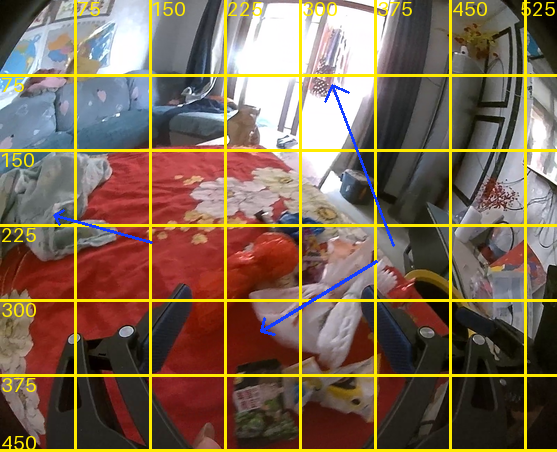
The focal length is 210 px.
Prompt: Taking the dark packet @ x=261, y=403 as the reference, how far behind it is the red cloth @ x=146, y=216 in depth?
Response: ~18 centimetres

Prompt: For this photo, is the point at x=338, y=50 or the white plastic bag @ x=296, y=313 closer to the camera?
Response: the white plastic bag @ x=296, y=313

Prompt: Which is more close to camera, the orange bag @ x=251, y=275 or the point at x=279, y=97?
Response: the orange bag @ x=251, y=275

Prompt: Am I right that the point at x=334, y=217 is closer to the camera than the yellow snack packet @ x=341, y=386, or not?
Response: no

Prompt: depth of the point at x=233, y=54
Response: ~200 centimetres

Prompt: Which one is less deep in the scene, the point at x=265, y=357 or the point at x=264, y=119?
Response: the point at x=265, y=357

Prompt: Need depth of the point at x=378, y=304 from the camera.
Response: ~9 centimetres

